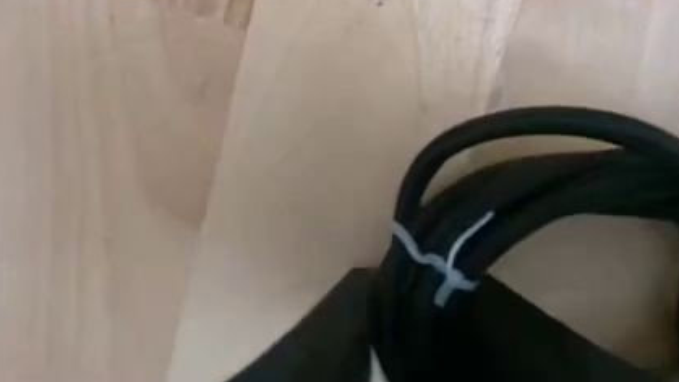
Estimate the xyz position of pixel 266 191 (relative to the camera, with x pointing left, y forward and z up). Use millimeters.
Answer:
(13, 95, 0)

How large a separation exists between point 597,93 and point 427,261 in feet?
0.137

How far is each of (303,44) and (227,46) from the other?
0.50 inches

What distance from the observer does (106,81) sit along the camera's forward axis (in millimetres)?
90

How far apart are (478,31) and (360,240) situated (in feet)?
0.137

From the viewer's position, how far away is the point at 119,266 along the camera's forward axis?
3.88 inches

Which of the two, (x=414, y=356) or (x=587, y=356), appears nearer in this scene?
(x=587, y=356)

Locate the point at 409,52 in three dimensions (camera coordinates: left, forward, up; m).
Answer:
(-0.012, 0.088, 0.023)

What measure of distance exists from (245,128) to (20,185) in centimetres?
4.2

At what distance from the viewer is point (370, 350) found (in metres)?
0.086

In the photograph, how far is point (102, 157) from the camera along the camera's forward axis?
0.307 ft

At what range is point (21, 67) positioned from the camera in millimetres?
90

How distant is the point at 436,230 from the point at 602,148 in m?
0.034

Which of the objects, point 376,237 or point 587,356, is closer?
point 587,356

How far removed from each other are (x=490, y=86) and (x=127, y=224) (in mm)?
69

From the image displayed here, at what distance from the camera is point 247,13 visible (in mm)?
87

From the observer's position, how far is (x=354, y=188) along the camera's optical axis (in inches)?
3.71

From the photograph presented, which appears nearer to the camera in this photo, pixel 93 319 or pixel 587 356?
pixel 587 356

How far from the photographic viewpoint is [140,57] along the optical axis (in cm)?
8.9

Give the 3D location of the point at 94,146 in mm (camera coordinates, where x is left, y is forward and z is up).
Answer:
(43, 93, 8)

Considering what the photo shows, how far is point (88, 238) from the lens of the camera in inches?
3.83
